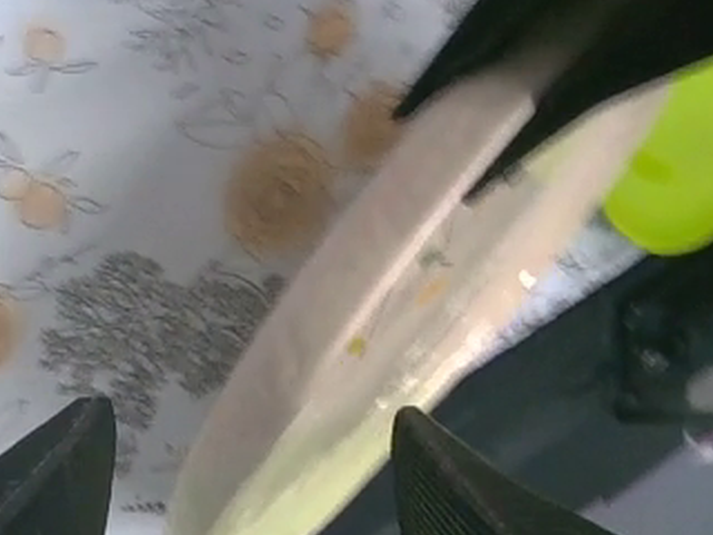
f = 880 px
Which object, the tilted plate located at (x=386, y=288) or the spot at (x=689, y=150), has more distance to the camera?
=> the spot at (x=689, y=150)
How much farther into the scene does the spot at (x=560, y=429) lie than the spot at (x=47, y=3)? Answer in inches.
=> 7.8 inches
Find the depth of the spot at (x=658, y=154). Answer in inches.
=> 14.9 inches
